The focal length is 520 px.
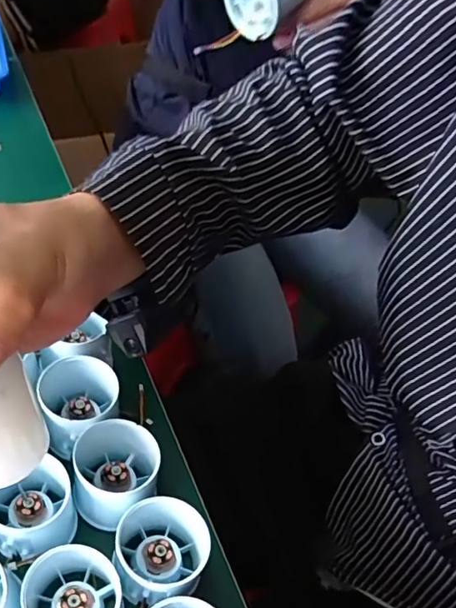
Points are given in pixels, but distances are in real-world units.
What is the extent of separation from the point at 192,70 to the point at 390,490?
0.598m

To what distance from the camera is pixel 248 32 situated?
53.4 centimetres

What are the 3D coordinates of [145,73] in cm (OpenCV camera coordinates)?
(-12.8, -30.8, 84.6)

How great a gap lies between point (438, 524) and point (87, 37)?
1523 mm

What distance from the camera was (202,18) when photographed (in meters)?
0.750

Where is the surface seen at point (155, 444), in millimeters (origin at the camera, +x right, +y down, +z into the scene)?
(-43, 86, 301)

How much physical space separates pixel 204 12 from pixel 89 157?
43.0 centimetres

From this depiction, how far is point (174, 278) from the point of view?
327 mm

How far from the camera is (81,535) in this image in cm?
29.3

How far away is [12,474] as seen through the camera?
0.739ft

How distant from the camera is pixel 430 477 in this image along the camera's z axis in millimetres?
428

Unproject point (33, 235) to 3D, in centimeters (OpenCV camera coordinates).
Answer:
(-8.0, -2.6, 21.7)

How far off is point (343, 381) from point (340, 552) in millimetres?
181

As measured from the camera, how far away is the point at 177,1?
77.8cm

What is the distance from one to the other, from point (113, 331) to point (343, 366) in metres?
0.339

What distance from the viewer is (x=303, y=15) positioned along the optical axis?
53.1 cm

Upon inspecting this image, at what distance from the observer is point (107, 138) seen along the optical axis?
1125mm

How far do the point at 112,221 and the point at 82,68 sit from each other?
118.2 centimetres
